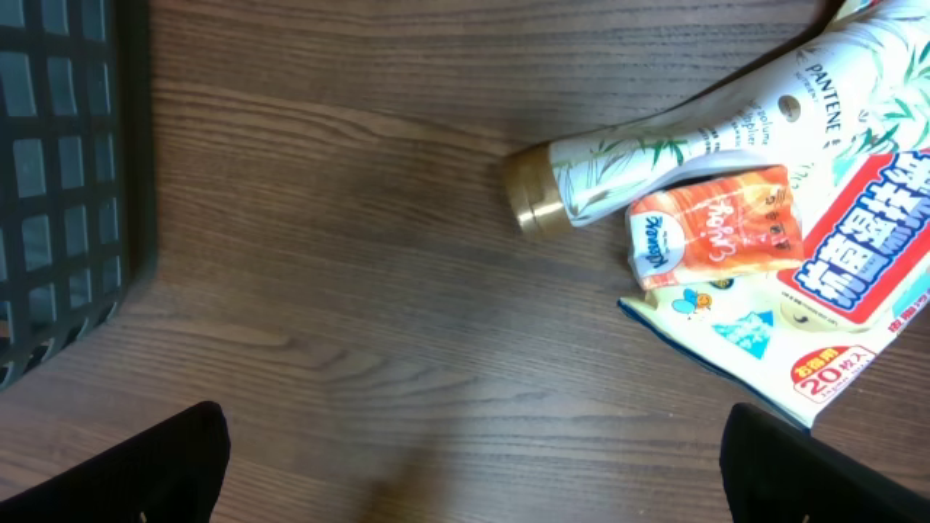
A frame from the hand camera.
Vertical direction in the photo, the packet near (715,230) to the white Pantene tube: up.
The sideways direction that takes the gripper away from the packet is left.
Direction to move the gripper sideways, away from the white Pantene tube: left.
